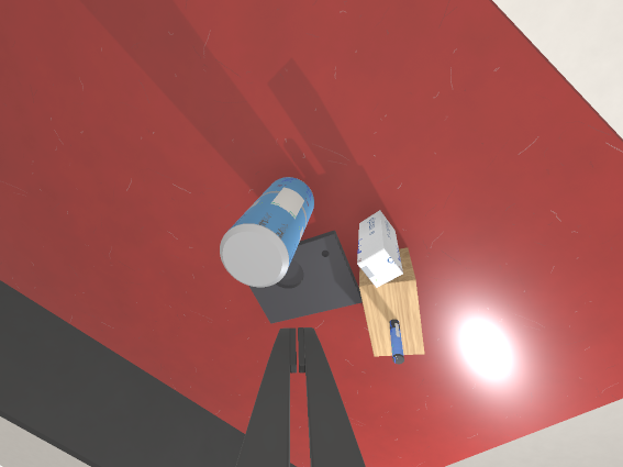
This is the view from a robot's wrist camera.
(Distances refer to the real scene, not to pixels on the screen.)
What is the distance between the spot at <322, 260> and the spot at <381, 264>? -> Approx. 108 millimeters
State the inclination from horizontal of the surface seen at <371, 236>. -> Approx. 90°
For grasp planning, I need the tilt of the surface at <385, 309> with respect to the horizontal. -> Approx. 0°
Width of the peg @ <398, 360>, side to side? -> Approx. 10 millimeters
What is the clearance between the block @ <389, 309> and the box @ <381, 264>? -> Approx. 12 millimeters
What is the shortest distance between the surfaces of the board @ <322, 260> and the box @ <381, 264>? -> Approx. 28 millimeters
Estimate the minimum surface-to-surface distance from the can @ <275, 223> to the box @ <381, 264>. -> Approx. 52 millimeters
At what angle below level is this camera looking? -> Approx. 64°
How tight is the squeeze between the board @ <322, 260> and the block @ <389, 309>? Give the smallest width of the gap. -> Approx. 7 millimeters
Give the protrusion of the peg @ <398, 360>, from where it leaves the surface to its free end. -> Approx. 49 millimeters
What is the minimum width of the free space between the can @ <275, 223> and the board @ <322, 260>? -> Approx. 22 millimeters
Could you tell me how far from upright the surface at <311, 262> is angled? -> Approx. 90°
